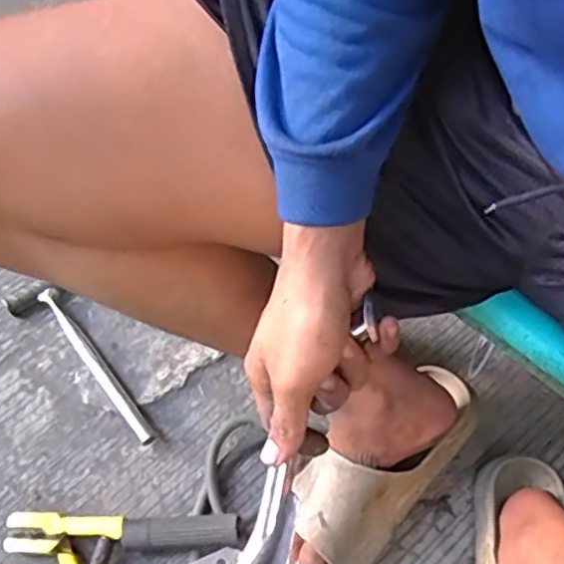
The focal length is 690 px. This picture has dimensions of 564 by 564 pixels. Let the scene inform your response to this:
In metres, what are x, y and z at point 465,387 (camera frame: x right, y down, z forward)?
(0.197, 0.115, 0.725)

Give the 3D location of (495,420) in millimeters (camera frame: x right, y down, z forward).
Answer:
(249, 163, 780)

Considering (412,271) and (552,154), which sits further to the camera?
(412,271)

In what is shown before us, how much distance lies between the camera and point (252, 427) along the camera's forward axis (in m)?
0.786

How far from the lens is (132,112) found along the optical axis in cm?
43.3

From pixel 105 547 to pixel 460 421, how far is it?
1.305 feet

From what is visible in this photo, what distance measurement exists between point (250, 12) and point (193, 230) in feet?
0.444

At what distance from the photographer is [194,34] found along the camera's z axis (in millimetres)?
447

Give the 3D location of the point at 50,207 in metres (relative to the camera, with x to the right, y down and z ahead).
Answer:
(-0.143, -0.042, 0.449)

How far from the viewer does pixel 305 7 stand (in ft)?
1.287

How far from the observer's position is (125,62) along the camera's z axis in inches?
17.26

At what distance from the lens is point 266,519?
0.446 meters

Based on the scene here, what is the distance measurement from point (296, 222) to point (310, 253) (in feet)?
0.064

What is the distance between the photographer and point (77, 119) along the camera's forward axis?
1.406ft

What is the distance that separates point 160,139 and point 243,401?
1.417ft

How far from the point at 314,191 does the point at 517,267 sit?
5.81 inches

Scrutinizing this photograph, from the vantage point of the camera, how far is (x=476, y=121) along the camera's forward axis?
0.423 m

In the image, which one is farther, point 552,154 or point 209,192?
point 209,192

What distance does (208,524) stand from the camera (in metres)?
0.696

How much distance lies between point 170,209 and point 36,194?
0.081 metres
